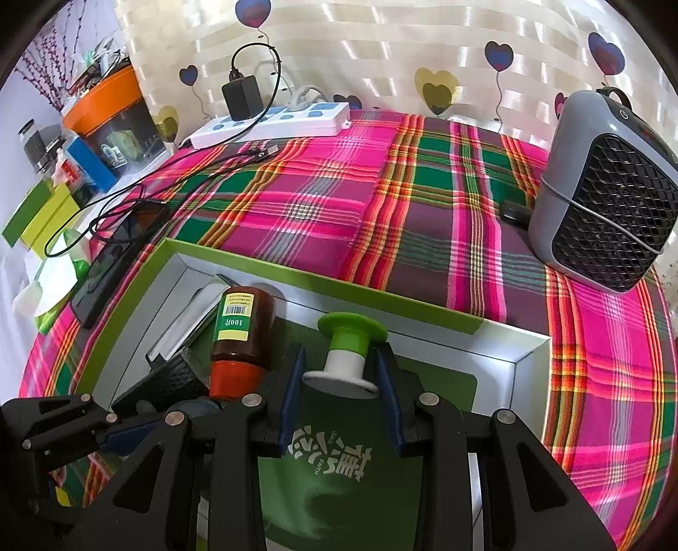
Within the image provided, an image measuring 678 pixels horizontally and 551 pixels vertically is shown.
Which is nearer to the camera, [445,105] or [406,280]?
[406,280]

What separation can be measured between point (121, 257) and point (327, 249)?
214mm

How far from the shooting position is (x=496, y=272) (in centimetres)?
15.0

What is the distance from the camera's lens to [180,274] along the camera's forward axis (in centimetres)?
17.6

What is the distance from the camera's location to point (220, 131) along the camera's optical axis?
0.310 meters

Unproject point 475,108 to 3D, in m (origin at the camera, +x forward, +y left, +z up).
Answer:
(0.267, -0.196, 0.248)

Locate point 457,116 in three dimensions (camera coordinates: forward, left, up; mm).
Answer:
(290, -173, 242)

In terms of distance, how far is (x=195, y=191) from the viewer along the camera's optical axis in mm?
255

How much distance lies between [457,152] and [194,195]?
11.72 inches

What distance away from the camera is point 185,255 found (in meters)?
0.164

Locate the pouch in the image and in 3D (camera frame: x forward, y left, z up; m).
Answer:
(185, 319), at (0.143, 0.095, -0.022)

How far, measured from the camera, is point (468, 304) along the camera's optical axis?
0.461 ft

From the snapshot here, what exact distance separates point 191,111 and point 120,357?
0.465m

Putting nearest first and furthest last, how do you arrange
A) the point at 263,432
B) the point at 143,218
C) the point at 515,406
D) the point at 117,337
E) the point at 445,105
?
the point at 263,432
the point at 515,406
the point at 117,337
the point at 143,218
the point at 445,105

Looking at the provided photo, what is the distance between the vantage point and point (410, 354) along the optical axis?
12.6 cm

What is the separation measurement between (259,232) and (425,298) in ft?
0.430

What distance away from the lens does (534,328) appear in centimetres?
12.4

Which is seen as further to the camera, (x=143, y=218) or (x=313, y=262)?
(x=143, y=218)
